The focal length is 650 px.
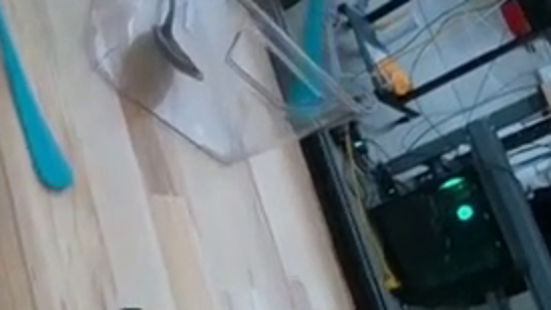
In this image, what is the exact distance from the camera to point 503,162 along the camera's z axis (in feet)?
10.082

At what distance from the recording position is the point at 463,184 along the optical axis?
2.988 meters

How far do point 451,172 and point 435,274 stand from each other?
0.464 metres

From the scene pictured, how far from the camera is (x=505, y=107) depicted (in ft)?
10.652

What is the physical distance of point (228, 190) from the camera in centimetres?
46.5

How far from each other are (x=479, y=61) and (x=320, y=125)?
3.266 metres

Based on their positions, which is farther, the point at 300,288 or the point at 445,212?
the point at 445,212

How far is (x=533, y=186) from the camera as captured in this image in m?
3.271

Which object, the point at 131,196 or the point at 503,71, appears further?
the point at 503,71

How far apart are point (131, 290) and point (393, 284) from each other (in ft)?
9.119

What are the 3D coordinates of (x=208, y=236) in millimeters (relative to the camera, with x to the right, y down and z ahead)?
(-44, 53, 418)

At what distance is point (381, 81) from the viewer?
142.87 inches

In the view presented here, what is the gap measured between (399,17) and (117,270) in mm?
3596

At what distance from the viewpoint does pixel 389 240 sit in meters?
3.077

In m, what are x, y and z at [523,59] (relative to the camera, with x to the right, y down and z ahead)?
(1.177, -0.448, 3.500)

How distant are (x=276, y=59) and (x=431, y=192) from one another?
273.5 cm

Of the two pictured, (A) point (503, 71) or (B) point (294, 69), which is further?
(A) point (503, 71)

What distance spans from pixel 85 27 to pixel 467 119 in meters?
3.283

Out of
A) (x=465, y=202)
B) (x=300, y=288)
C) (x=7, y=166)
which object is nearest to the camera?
(x=7, y=166)

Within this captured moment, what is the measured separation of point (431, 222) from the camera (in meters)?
3.015

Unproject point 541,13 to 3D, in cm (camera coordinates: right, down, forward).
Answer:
(119.6, -63.6, 335.0)

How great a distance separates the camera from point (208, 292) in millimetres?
393

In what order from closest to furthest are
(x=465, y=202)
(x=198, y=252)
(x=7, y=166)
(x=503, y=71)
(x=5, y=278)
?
1. (x=5, y=278)
2. (x=7, y=166)
3. (x=198, y=252)
4. (x=465, y=202)
5. (x=503, y=71)
